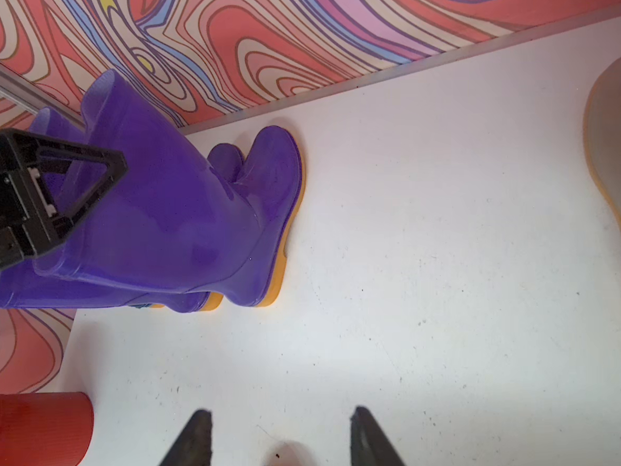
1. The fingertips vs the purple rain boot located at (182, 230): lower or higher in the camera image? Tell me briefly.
In the camera image, the fingertips appear lower than the purple rain boot located at (182, 230).
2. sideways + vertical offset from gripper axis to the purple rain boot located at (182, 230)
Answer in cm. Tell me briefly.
Go 9.5cm to the left and 6.1cm down.
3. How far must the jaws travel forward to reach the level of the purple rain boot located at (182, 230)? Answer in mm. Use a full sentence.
Along the gripper's pointing direction, the purple rain boot located at (182, 230) lies ahead of the fingertips by 227mm.
